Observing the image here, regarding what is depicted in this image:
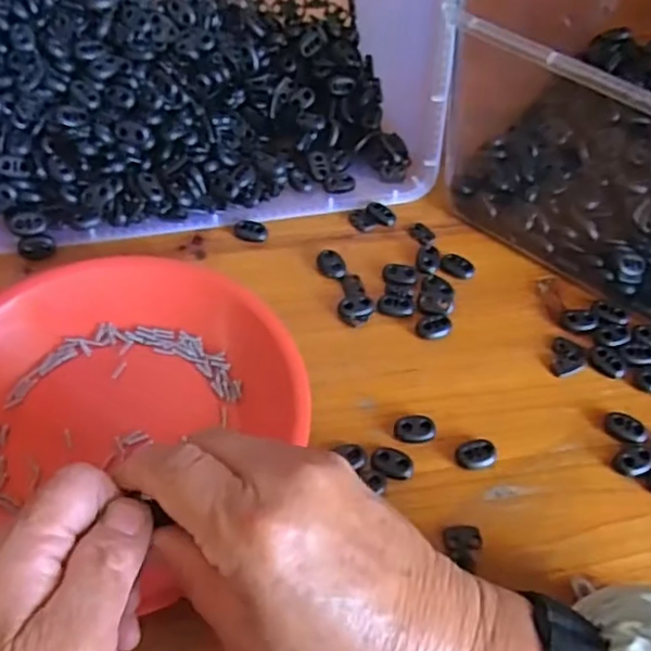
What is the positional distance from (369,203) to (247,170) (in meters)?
0.08

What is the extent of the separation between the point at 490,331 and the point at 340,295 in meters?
0.09

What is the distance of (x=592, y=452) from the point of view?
369 millimetres

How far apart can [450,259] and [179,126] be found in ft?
0.65

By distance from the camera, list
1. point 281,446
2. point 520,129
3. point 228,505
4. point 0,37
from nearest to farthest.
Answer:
point 228,505 → point 281,446 → point 0,37 → point 520,129

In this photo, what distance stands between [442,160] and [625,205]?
0.12m

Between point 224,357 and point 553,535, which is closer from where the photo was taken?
point 553,535

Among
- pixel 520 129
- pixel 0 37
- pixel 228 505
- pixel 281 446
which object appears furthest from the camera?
pixel 520 129

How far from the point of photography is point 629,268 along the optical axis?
0.41 m

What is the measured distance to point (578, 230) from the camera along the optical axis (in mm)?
433

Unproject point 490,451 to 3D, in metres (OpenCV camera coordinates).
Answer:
(0.087, 0.066, 0.360)

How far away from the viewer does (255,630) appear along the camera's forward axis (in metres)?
0.22

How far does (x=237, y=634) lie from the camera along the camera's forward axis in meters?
0.23

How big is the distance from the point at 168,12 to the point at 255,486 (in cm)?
36.5

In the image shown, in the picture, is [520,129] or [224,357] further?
[520,129]

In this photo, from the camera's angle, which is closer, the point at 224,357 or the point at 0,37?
the point at 224,357

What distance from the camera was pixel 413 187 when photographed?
46.7 cm

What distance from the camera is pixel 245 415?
1.208ft

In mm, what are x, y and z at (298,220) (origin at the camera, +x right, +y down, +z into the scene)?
(-18, -70, 459)

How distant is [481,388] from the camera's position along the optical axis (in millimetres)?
388

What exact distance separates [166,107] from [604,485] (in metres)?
0.35

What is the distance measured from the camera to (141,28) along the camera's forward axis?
45.7 cm

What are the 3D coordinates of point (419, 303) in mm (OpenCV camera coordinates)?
(57, -13, 416)
